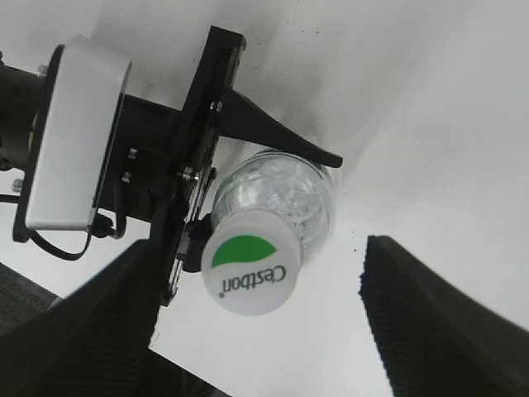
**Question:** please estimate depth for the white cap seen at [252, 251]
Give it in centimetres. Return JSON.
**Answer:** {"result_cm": 13.0}

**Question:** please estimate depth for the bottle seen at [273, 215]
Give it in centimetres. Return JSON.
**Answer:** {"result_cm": 14.4}

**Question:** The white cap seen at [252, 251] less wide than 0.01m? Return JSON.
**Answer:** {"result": false}

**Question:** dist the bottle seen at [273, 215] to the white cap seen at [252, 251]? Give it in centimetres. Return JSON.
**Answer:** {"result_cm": 1.9}

